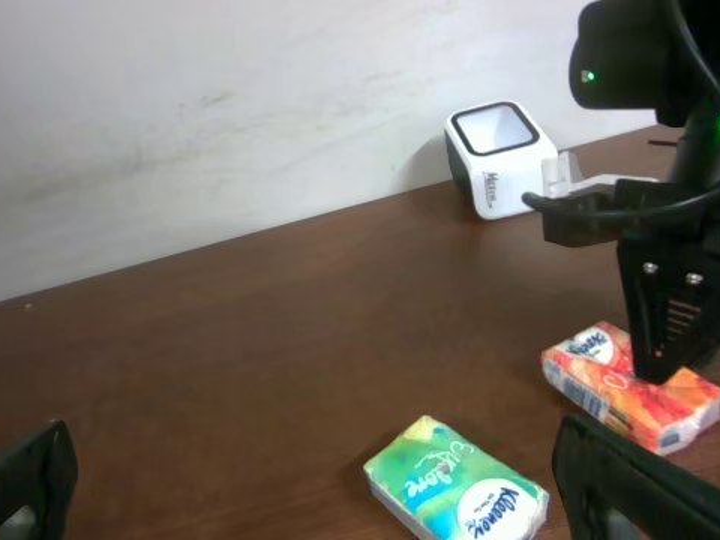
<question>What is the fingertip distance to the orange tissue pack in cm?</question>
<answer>23.6</answer>
